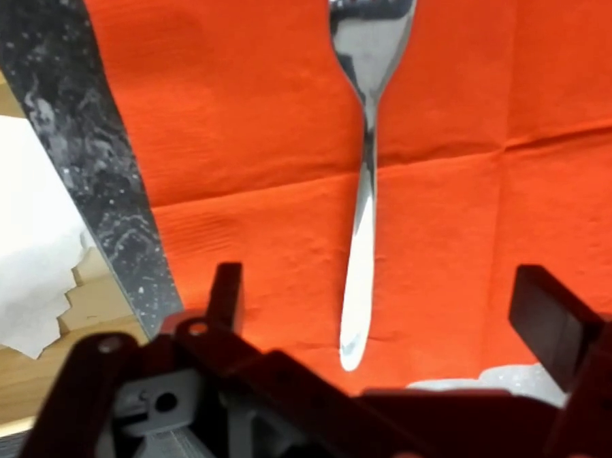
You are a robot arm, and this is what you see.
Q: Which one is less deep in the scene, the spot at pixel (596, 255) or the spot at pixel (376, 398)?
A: the spot at pixel (376, 398)
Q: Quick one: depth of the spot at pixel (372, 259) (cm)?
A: 19.8 cm
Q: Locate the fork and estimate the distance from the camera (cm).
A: (366, 182), 18.0 cm
